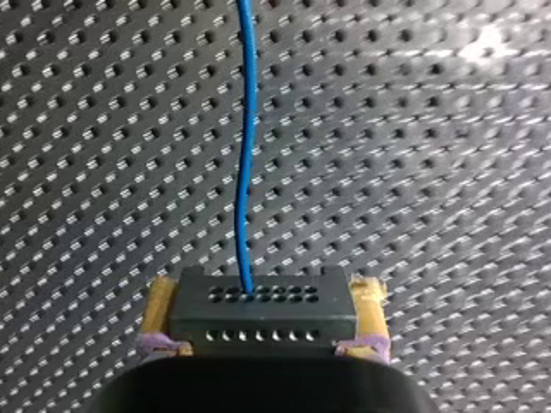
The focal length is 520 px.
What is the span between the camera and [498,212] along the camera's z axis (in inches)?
13.38

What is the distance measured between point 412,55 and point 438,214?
101 millimetres

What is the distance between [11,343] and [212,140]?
21.7 cm

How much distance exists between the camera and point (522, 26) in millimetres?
309

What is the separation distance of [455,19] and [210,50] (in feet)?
0.47

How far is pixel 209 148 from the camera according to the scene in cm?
32.8

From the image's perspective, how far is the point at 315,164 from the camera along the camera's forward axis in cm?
33.1

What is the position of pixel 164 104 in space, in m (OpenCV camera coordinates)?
(-0.069, -0.063, 0.321)

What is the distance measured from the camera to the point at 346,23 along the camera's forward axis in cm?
30.9

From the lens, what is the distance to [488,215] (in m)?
0.34

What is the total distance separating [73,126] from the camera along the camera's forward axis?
32.4 cm

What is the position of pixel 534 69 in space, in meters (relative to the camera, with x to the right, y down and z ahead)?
(0.153, -0.081, 0.316)

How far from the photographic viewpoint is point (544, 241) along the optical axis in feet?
1.13

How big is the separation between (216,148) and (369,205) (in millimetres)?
105

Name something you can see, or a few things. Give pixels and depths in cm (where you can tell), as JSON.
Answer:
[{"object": "blue cable", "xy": [245, 172]}, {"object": "perforated counter", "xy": [477, 172], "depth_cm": 33.3}, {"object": "black connector", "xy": [262, 302]}]
